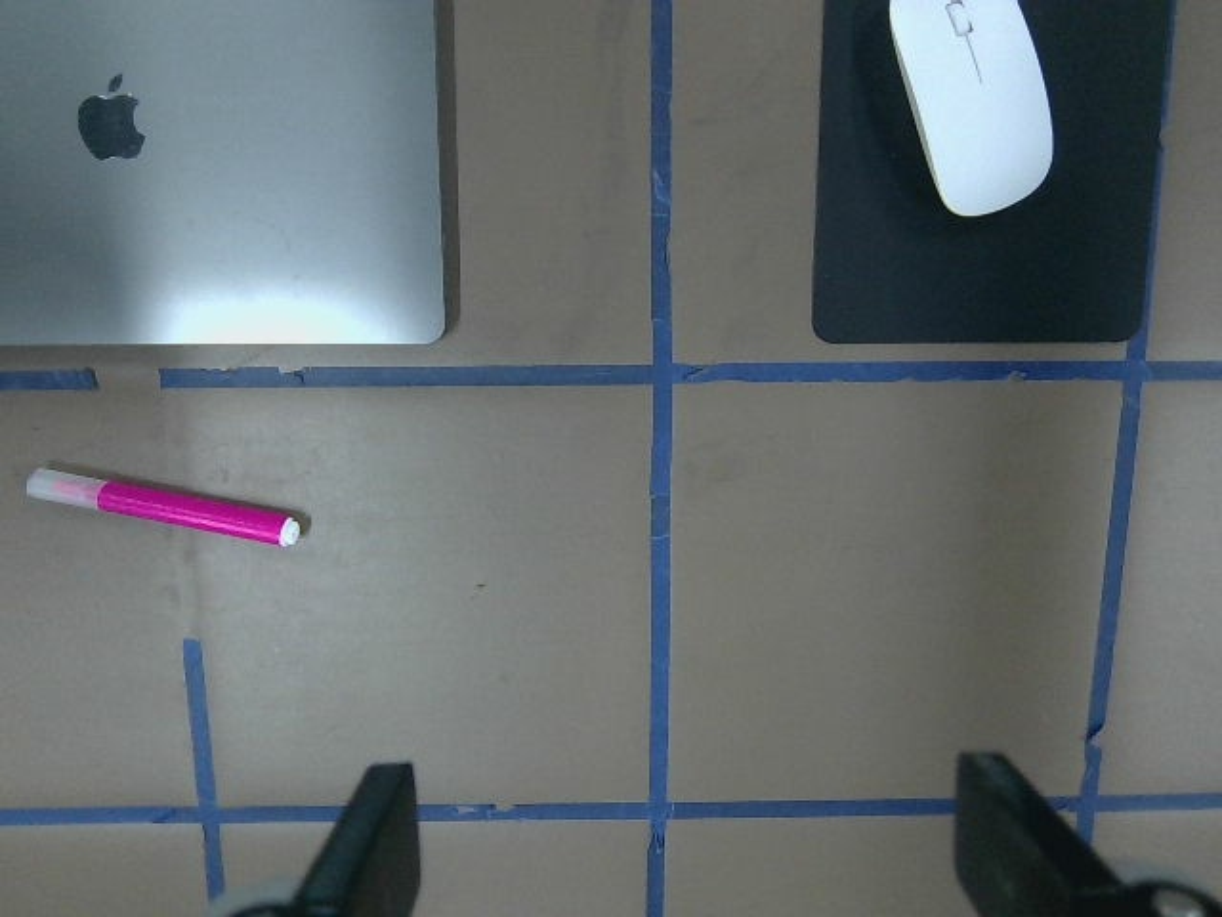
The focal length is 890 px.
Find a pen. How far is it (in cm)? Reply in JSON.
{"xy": [165, 509], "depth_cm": 44.1}
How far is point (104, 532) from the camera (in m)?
0.46
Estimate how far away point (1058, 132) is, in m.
0.42
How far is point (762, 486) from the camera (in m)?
0.45
